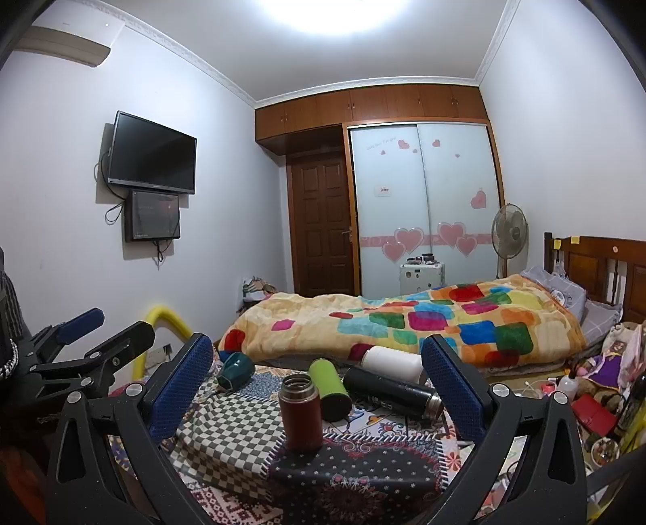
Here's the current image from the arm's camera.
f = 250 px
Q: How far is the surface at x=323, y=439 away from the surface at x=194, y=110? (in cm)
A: 221.2
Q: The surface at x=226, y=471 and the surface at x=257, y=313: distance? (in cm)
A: 82.7
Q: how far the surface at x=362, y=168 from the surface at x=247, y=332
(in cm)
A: 195.7
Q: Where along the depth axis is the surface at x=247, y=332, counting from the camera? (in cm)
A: 98.9
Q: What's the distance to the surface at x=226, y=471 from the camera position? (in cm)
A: 28.0
